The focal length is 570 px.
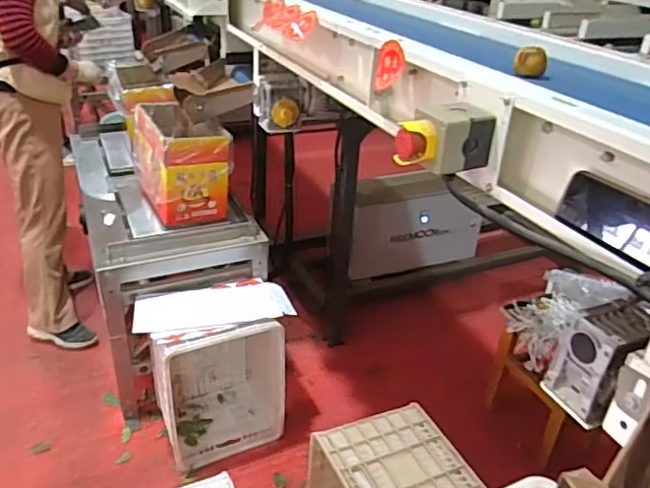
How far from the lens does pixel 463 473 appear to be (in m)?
1.266

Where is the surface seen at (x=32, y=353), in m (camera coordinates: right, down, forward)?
(-1.099, 0.413, 2.160)

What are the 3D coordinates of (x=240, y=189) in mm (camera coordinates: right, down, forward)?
(-396, -256, 2681)

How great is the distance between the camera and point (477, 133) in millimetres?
779

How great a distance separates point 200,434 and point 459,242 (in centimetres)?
135.0

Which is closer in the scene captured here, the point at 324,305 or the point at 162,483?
the point at 162,483

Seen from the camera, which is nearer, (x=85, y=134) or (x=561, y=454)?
(x=561, y=454)

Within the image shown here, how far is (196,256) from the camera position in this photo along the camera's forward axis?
1.854 metres

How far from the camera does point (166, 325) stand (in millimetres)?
1658

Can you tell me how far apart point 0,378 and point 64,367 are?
0.718 ft

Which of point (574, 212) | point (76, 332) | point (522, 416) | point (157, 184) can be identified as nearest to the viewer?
point (574, 212)

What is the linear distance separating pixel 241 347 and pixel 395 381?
24.51 inches

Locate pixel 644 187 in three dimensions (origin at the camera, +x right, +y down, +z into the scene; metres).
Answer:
(0.352, -0.062, 0.629)

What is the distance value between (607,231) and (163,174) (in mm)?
1254

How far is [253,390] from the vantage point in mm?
2033

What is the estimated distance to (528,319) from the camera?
1823mm

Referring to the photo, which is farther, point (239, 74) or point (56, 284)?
point (56, 284)

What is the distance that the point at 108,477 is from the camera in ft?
5.786

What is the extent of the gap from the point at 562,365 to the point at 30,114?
1.718m

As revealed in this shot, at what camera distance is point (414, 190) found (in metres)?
2.322

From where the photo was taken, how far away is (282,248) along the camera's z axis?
2.515 meters

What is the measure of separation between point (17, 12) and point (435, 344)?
1761mm

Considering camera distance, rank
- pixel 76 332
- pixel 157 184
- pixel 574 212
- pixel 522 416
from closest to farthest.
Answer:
pixel 574 212 < pixel 157 184 < pixel 522 416 < pixel 76 332
